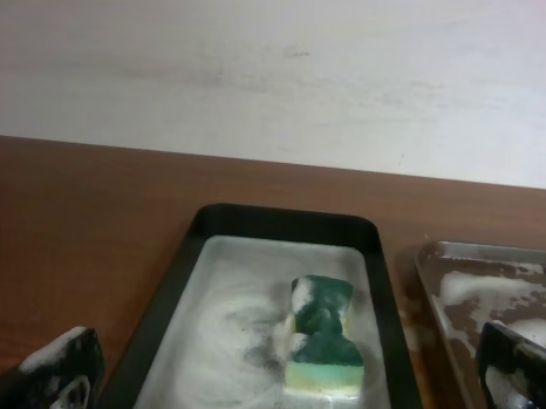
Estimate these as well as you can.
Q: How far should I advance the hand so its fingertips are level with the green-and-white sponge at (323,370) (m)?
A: 0.113 m
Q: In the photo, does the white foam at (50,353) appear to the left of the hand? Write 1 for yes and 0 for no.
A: 1
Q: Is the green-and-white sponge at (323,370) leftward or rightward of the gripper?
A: right
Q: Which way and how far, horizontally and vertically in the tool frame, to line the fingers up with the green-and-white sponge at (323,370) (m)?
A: 0.022 m to the right, then 0.138 m down
